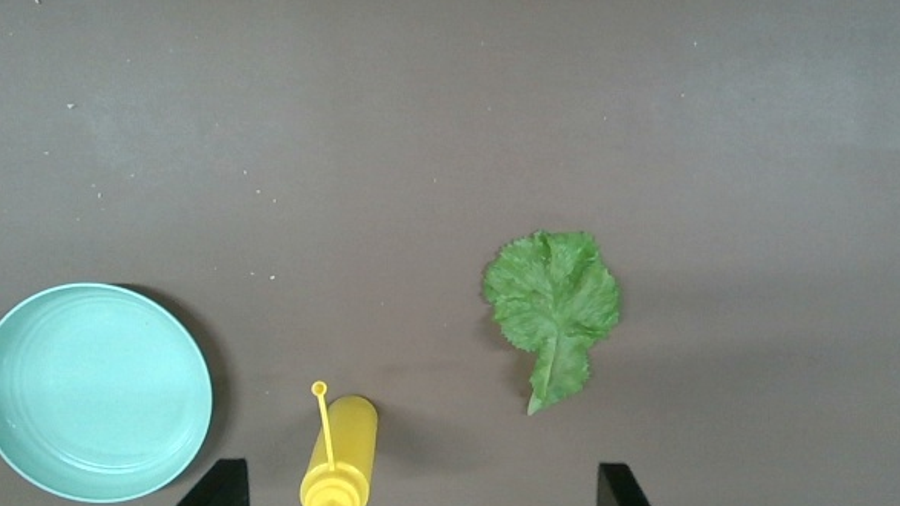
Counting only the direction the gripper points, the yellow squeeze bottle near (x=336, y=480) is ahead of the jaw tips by 9 in.
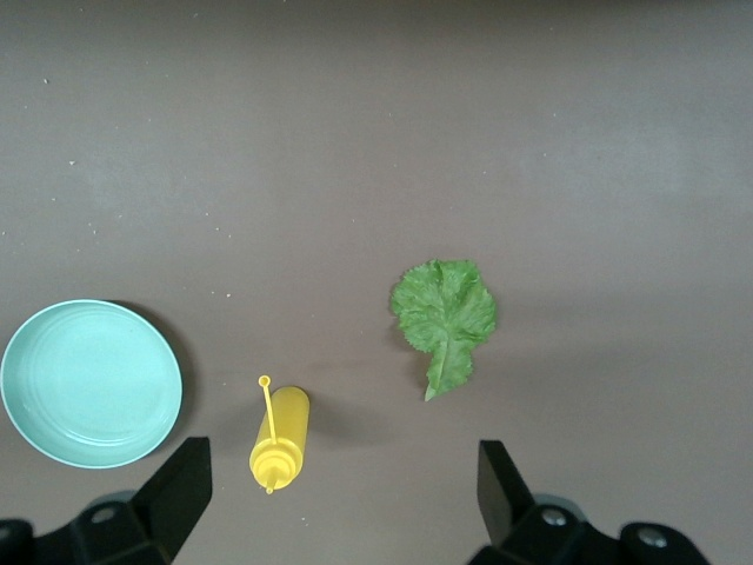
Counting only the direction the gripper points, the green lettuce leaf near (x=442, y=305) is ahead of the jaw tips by 15 in.
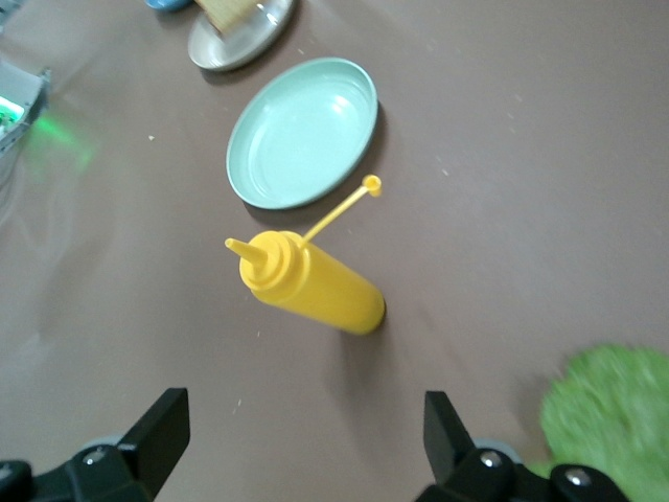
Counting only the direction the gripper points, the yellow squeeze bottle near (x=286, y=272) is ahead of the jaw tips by 3 in.
